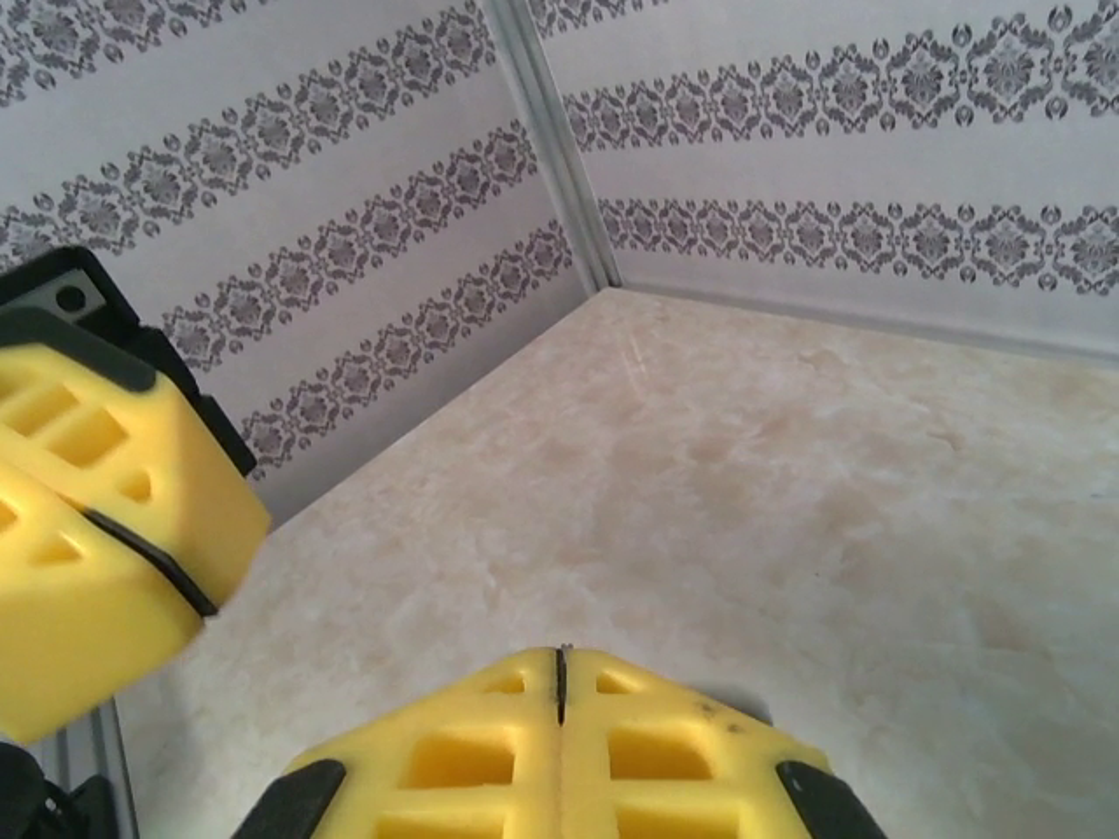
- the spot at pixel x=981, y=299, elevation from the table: 2.1 cm
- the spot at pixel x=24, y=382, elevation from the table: 34.9 cm
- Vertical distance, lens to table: 37.3 cm
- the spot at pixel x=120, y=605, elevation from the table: 32.6 cm
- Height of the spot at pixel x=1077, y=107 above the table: 17.5 cm
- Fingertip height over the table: 29.6 cm
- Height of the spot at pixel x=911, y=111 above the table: 18.2 cm
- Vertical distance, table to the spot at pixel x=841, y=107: 19.1 cm
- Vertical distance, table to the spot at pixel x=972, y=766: 0.0 cm
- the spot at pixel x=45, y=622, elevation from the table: 32.9 cm
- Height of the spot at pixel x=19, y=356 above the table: 35.2 cm
